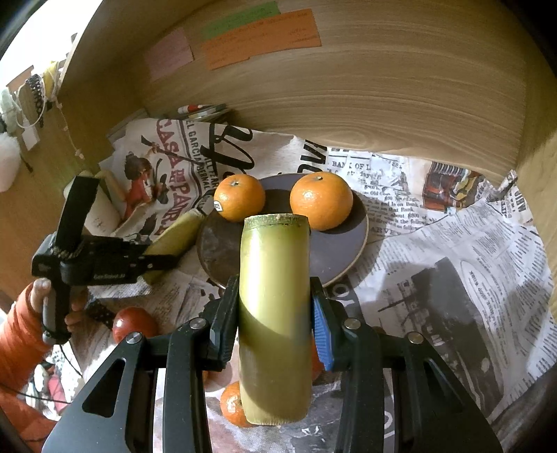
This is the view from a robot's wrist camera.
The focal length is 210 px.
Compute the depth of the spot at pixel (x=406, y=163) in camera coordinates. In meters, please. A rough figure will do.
0.27 m

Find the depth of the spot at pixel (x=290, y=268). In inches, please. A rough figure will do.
4 in

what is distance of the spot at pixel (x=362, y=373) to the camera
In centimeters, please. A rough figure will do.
5 cm

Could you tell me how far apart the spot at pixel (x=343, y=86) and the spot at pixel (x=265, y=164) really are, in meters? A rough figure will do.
0.18 m

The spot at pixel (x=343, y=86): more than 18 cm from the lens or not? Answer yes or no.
yes

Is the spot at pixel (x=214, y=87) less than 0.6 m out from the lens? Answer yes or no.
yes

